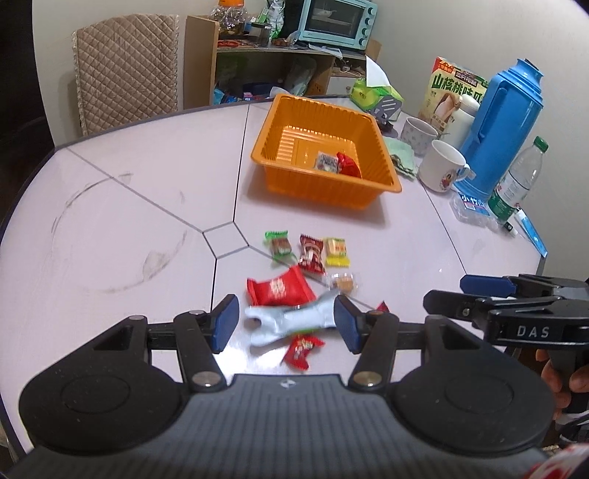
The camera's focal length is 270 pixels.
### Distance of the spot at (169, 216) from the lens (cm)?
About 34.5 cm.

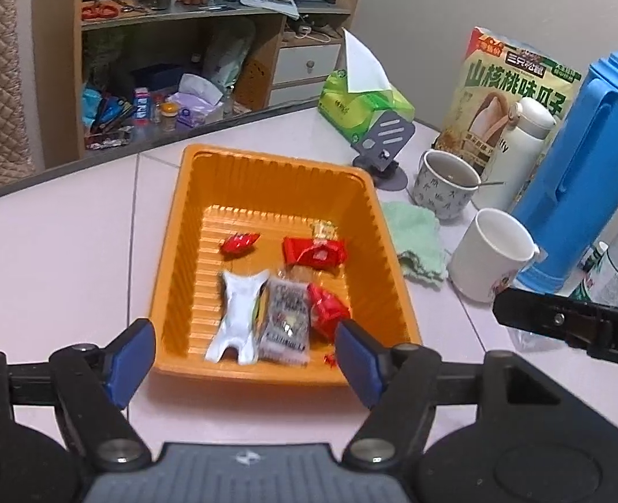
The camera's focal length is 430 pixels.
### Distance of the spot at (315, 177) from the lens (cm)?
About 48.7 cm.

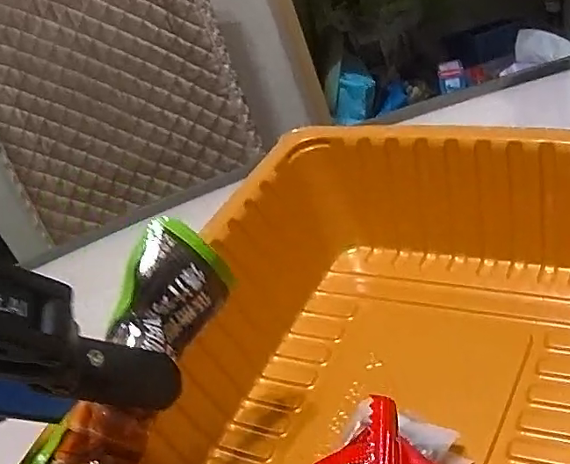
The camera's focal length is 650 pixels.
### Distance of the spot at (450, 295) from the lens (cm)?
About 32.0 cm.

